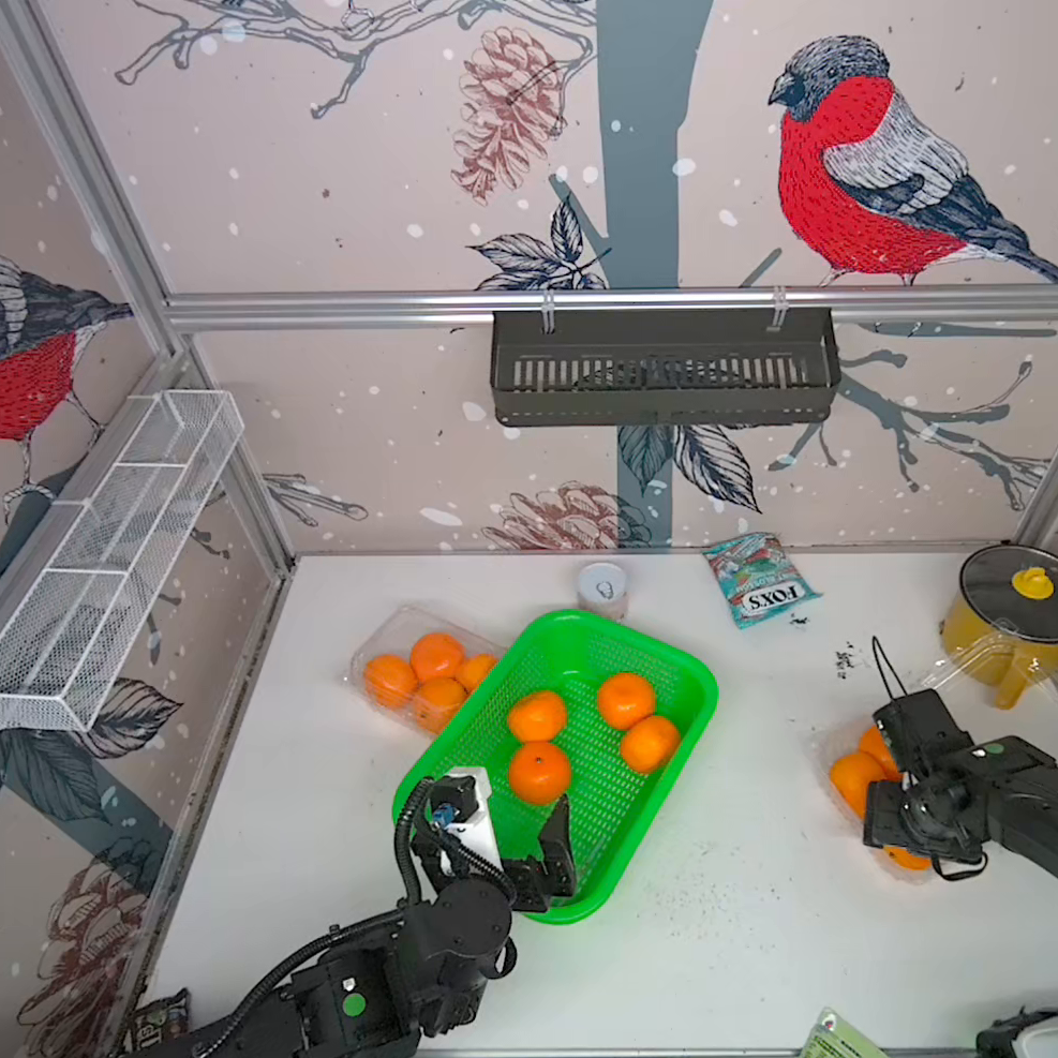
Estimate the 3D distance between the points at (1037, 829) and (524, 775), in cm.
54.4
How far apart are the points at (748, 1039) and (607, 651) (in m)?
0.478
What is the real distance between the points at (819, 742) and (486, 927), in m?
0.533
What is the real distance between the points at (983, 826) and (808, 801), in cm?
36.9
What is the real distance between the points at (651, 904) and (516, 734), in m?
0.259
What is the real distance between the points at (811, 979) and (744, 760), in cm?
25.9
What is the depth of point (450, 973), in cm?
54.0
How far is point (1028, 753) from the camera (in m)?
0.629
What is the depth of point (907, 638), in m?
1.122
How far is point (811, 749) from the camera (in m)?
0.941
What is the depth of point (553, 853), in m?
0.668
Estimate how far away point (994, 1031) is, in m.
0.675
